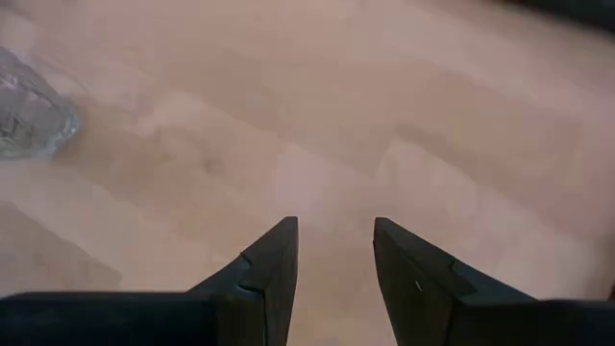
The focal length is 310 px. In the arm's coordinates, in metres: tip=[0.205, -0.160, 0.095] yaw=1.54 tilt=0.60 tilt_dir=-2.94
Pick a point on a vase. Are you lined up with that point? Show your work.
Vase: pixel (29, 115)
Where the gripper would land if lowered straight down: (350, 234)
Offset right in the picture ≈ -0.205 m
Offset up in the picture ≈ 0.076 m
Picture right, in the arm's axes = (cos(yaw), sin(yaw)) = (cos(1.54), sin(1.54)) = (0.031, 1.000)
Picture up, in the arm's axes = (-sin(yaw), cos(yaw)) = (-1.000, 0.031)
Move = offset right × picture right + offset up × picture up = -0.205 × (0.031, 1.000) + 0.076 × (-1.000, 0.031) = (-0.082, -0.203) m
New position = tip + move = (0.205, -0.160) + (-0.082, -0.203) = (0.123, -0.363) m
Length of the move = √((-0.082)² + (-0.203)²) = 0.219 m
Lined up (within 0.02 m)? 0.219 ≥ 0.02, so no
